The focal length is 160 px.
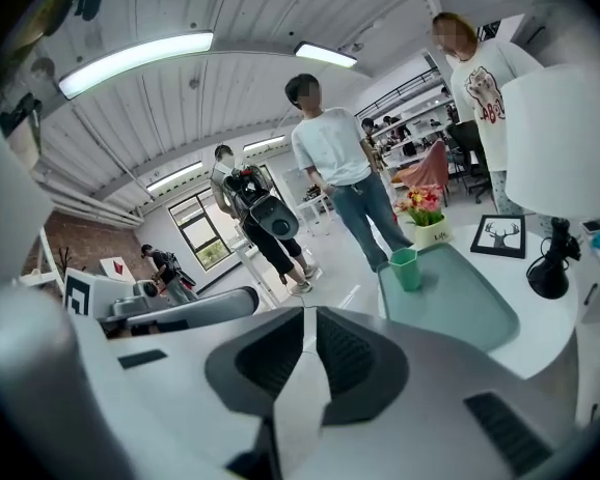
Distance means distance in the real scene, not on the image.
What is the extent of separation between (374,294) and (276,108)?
3.741 meters

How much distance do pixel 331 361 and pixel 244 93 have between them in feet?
10.227

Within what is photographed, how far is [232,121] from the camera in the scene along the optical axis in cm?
242.7

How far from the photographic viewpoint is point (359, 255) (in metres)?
1.936

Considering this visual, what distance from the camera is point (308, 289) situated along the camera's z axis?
6.042 ft

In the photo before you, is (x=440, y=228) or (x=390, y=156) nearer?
(x=440, y=228)

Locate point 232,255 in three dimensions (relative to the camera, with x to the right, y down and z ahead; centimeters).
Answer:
(-204.5, 48.3, 453.2)

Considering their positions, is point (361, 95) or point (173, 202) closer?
point (361, 95)

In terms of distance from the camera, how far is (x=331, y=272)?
1.961 meters

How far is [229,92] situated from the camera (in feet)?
5.499

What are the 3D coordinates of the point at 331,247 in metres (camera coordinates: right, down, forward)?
(0.529, 0.125, 2.580)

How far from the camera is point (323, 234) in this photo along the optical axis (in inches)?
130.04

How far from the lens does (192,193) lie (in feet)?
12.996

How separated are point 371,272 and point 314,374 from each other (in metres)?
1.100

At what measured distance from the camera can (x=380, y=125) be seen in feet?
9.240

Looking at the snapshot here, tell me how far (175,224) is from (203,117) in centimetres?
308.9

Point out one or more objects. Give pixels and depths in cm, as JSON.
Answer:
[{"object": "cup", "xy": [406, 270], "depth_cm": 31.1}]
